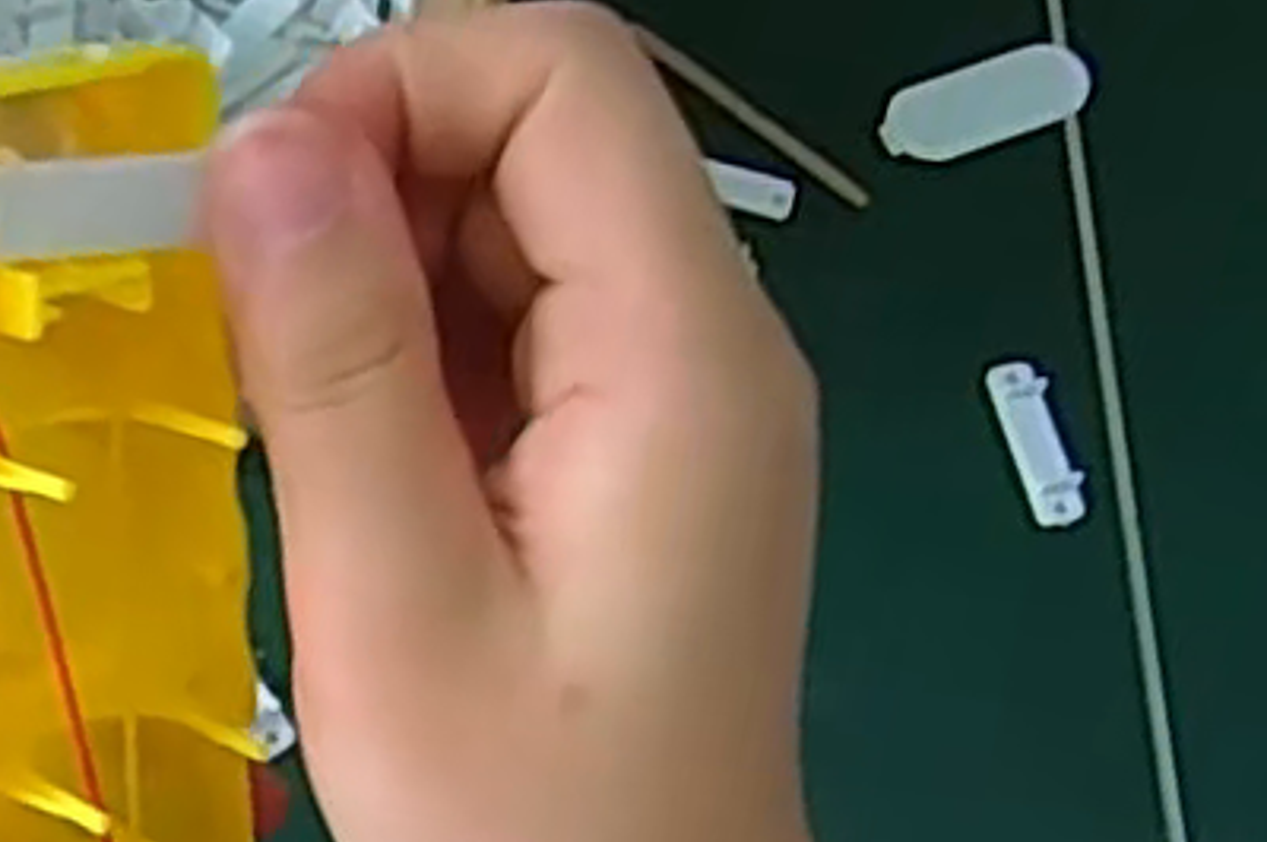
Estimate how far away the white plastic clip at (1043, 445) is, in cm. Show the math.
Opposite edges: (1008, 361), (1069, 529)
Real size ≈ 3.8 cm
Size in pixels = √((1069 - 1008)² + (529 - 361)²) = 179 px
Focal length ≈ 1920 px
Depth = focal length · real size / size in pixels = 1920 · 3.8 / 179 = 40.8 cm
